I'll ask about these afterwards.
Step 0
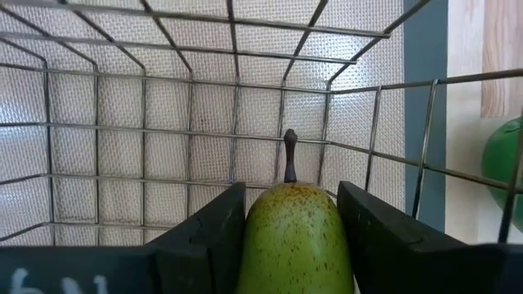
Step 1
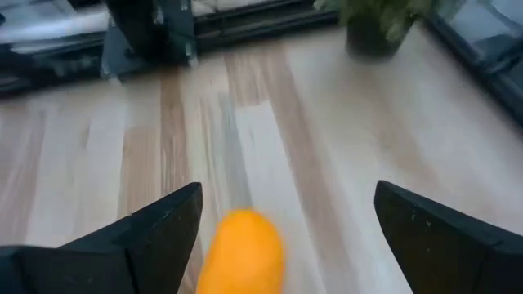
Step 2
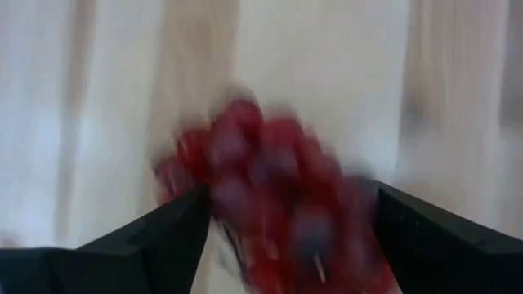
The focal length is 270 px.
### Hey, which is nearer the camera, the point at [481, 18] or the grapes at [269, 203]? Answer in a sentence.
The grapes at [269, 203] are closer to the camera.

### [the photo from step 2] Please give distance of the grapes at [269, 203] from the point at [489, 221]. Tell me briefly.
Straight line: 0.105 m.

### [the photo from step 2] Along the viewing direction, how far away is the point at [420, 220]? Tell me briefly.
About 0.074 m.

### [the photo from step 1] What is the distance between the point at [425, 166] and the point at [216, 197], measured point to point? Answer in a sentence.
It comes to 0.204 m.

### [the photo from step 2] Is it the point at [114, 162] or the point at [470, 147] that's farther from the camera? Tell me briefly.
The point at [114, 162].

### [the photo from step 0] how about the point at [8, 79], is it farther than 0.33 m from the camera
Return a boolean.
False

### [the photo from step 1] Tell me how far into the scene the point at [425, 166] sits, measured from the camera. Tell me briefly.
Close to 0.254 m.

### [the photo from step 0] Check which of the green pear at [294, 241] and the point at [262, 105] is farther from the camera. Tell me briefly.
The point at [262, 105], I'd say.

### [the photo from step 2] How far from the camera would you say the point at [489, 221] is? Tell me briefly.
About 0.121 m from the camera.

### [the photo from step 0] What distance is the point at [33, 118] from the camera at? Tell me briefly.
Looks like 0.158 m.

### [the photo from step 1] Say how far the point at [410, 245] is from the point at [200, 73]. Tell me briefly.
roughly 0.323 m

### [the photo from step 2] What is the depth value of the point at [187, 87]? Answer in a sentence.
Its depth is about 0.146 m.

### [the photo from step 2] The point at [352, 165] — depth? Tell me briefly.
0.132 m.

